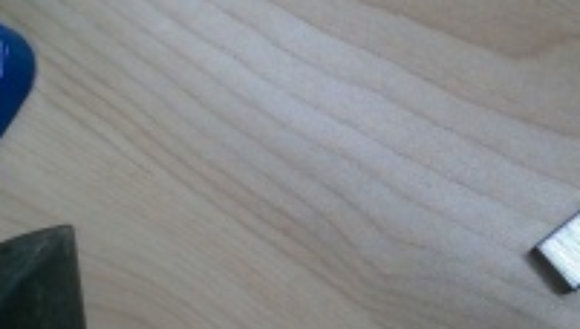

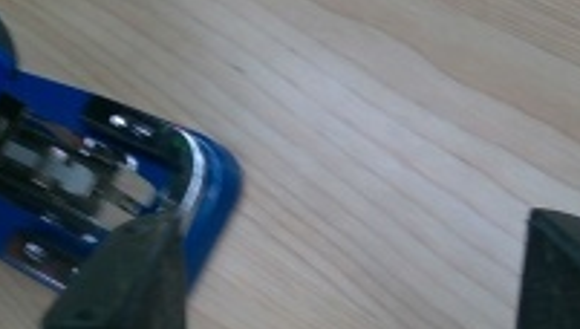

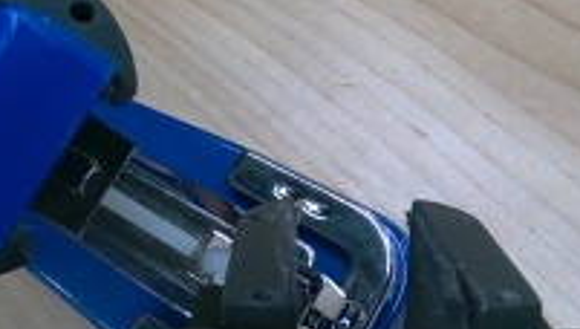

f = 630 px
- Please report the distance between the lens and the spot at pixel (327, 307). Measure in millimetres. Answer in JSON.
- {"result_mm": 124}
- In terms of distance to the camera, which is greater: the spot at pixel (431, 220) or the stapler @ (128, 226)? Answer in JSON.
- {"result": "stapler @ (128, 226)"}
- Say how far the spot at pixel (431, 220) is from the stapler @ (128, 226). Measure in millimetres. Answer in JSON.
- {"result_mm": 80}
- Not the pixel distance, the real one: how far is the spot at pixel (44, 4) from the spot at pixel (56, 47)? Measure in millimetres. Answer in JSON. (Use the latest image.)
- {"result_mm": 14}
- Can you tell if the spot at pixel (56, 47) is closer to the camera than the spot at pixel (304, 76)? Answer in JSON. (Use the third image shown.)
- {"result": true}
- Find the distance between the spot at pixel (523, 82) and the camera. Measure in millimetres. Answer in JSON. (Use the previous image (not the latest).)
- {"result_mm": 170}
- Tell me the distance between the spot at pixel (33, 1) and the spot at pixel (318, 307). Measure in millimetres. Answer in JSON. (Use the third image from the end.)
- {"result_mm": 121}
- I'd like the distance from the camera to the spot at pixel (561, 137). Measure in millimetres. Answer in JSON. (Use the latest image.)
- {"result_mm": 147}
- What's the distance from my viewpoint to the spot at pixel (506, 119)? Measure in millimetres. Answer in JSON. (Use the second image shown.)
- {"result_mm": 167}
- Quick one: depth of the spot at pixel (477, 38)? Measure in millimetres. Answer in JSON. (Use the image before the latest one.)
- {"result_mm": 179}
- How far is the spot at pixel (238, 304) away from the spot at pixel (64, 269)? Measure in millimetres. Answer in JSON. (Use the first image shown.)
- {"result_mm": 67}
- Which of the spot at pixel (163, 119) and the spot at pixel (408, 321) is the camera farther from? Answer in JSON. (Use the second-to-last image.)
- {"result": "spot at pixel (163, 119)"}
